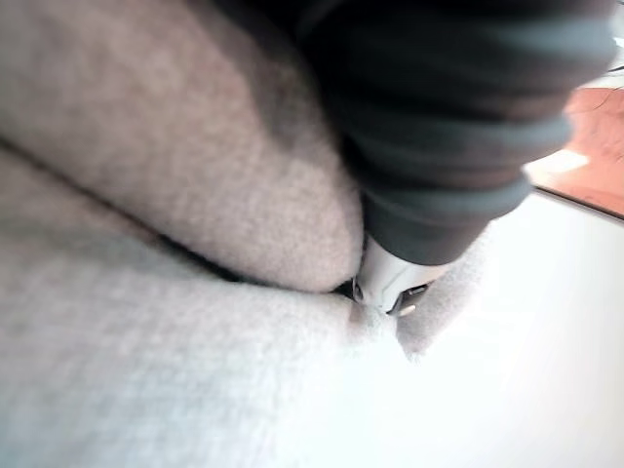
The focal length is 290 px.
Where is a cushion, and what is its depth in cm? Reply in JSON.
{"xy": [150, 101], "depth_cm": 4.6}
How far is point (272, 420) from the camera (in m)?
0.06
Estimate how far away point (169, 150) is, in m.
0.05
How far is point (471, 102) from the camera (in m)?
0.05
